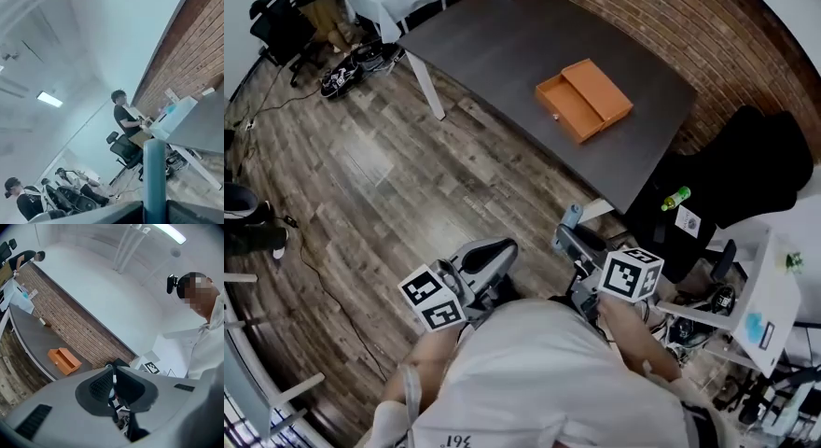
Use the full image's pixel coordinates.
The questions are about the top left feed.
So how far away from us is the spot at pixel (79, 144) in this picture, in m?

It's about 4.93 metres away.

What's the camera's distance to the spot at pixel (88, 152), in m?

That's 4.85 metres.

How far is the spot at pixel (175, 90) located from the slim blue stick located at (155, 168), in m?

Best guess: 2.05 metres.

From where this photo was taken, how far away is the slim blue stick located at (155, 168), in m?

The depth is 0.09 metres.

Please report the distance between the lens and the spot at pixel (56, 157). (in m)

Its depth is about 4.97 metres.

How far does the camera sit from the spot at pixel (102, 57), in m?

Maybe 3.04 metres.

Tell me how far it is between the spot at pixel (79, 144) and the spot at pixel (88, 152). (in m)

My estimate is 0.41 metres.

